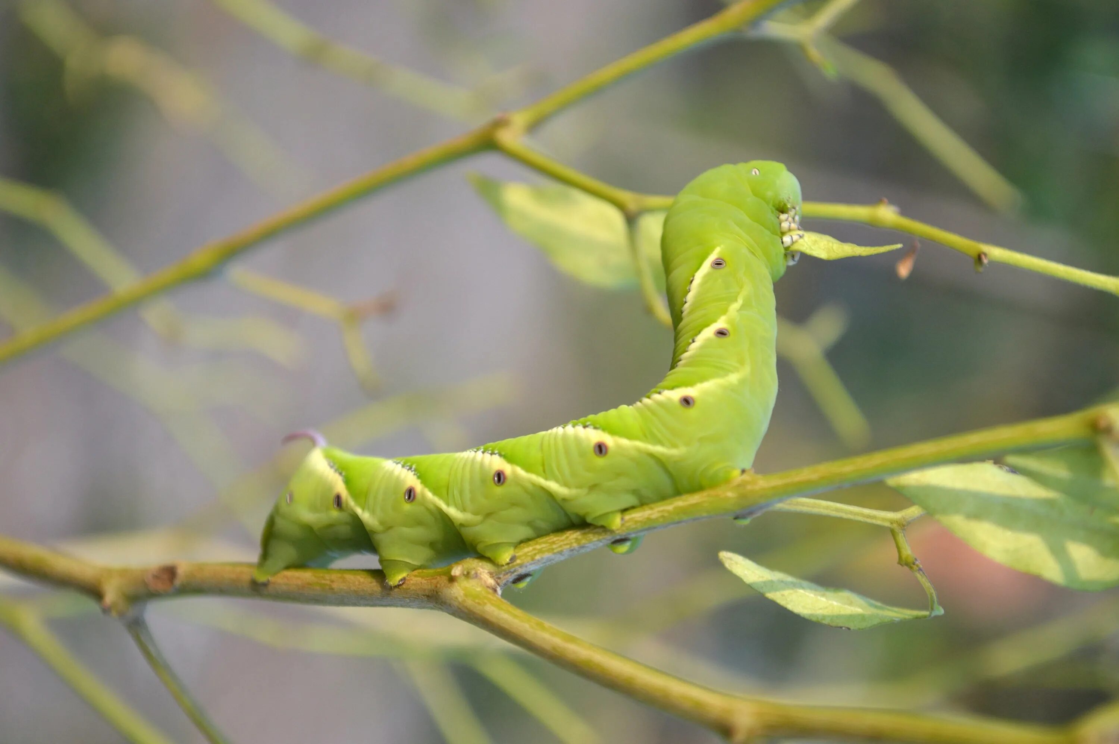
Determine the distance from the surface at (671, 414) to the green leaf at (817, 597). 0.9 inches
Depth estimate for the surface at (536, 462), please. 4.6 inches
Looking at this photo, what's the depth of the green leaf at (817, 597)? 4.2 inches
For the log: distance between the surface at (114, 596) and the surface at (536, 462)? 2.0 inches
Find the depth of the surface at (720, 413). 4.5 inches
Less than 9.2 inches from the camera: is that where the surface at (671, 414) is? yep
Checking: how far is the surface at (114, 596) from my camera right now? 4.9 inches
